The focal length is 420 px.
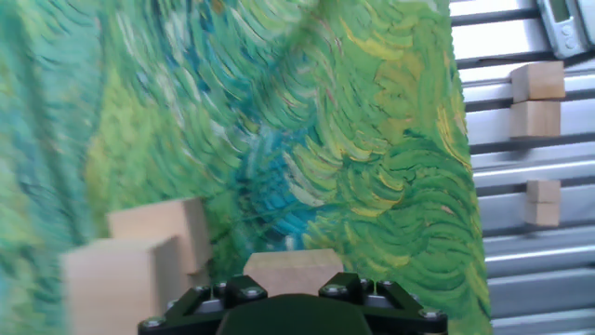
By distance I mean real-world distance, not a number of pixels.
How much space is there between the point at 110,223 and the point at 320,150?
188mm

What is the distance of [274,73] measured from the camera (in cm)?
38.6

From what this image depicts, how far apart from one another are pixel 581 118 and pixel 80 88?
463 mm

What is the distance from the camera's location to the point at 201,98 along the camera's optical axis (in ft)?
1.281

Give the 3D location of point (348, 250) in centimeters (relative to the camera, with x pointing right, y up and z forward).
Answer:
(4.4, -8.1, 38.7)

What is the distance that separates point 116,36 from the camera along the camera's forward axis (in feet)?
1.279

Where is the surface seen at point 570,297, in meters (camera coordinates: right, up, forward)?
(0.251, -0.124, 0.391)

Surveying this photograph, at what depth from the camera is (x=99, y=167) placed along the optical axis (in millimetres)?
390

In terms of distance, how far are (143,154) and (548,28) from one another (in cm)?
38.5

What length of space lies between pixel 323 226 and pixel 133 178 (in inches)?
7.15

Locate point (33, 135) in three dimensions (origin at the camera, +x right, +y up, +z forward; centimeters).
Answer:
(-24.7, 2.6, 39.1)

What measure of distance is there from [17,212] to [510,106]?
0.466 meters

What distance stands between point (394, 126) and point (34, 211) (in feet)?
1.124

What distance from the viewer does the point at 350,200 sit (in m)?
0.389

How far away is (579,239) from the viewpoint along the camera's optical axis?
390mm

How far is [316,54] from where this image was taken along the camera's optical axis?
15.26 inches

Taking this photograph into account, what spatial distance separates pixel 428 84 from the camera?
38.8 cm

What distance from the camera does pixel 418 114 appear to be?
1.272 feet
